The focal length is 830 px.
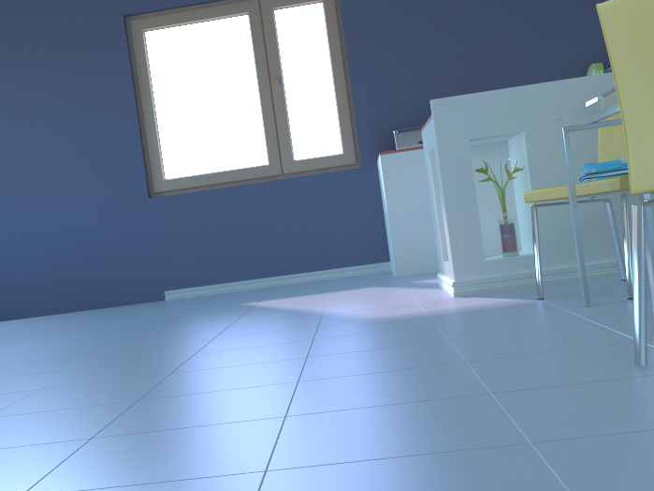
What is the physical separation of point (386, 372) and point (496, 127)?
173 centimetres

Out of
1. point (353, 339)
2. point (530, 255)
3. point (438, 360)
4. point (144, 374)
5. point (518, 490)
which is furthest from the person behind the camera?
point (530, 255)

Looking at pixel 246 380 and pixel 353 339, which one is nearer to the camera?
pixel 246 380

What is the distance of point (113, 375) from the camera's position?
2.42 metres

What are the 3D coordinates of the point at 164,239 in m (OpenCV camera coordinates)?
(-1.12, -0.04, 5.65)

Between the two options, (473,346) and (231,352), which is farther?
(231,352)

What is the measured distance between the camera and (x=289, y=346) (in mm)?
2568

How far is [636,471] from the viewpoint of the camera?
3.43ft

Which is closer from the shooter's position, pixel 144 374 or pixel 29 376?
pixel 144 374

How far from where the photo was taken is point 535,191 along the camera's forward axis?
2893 millimetres

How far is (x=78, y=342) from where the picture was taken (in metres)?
3.54

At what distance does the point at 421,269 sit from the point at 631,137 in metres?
3.36

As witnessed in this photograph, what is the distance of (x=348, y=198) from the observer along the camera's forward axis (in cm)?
560

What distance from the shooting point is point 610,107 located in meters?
2.38

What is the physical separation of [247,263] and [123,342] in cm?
237

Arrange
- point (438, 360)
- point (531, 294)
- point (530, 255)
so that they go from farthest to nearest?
point (530, 255) > point (531, 294) > point (438, 360)

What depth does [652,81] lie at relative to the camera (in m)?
1.58

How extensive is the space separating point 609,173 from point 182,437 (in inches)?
73.3

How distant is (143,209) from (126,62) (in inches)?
39.9

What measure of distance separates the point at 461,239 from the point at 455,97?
1.86ft

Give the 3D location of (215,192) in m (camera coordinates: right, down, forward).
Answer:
(-0.76, -0.36, 5.63)

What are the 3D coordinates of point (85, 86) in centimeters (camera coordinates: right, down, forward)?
(-167, -110, 564)

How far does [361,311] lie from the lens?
3.30 metres
